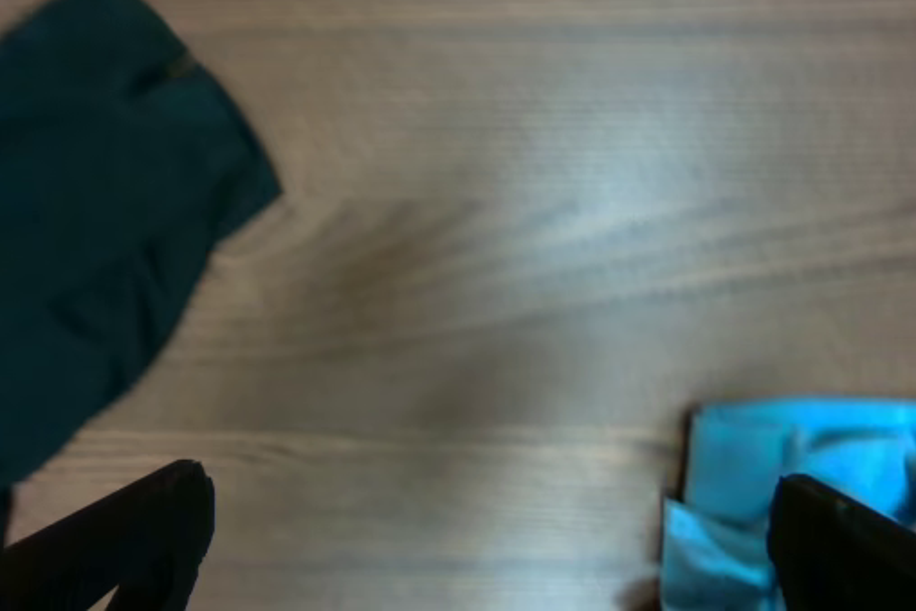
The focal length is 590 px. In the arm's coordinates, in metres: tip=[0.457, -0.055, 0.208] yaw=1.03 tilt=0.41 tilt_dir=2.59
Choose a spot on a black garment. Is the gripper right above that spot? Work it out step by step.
Black garment: at (94, 172)
Going straight down, the gripper lands at: (493, 332)
Gap right in the picture: about -0.195 m
Gap up in the picture: about 0.079 m
Picture right, in the arm's axes = (cos(yaw), sin(yaw)) = (cos(1.03), sin(1.03)) = (0.515, 0.857)
Picture up, in the arm's axes = (-sin(yaw), cos(yaw)) = (-0.857, 0.515)
Move = gap right * picture right + gap up * picture up = -0.195 * (0.515, 0.857) + 0.079 * (-0.857, 0.515) = (-0.168, -0.126) m
Goal = tip + move = (0.457, -0.055) + (-0.168, -0.126) = (0.289, -0.181) m
Length of the move = sqrt((-0.168)^2 + (-0.126)^2) = 0.210 m
Lined up (within 0.02 m)? 0.210 >= 0.02, so no
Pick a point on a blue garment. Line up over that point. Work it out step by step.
Blue garment: at (904, 455)
Going straight down, the gripper lands at: (493, 332)
Gap right in the picture: about 0.205 m
Gap up in the picture: about -0.058 m
Picture right, in the arm's axes = (cos(yaw), sin(yaw)) = (cos(1.03), sin(1.03)) = (0.515, 0.857)
Picture up, in the arm's axes = (-sin(yaw), cos(yaw)) = (-0.857, 0.515)
Move = gap right * picture right + gap up * picture up = 0.205 * (0.515, 0.857) + (-0.058) * (-0.857, 0.515) = (0.155, 0.146) m
Goal = tip + move = (0.457, -0.055) + (0.155, 0.146) = (0.612, 0.091) m
Length of the move = sqrt(0.155^2 + 0.146^2) = 0.213 m
Lined up to begin with (within 0.02 m)? 0.213 >= 0.02, so no
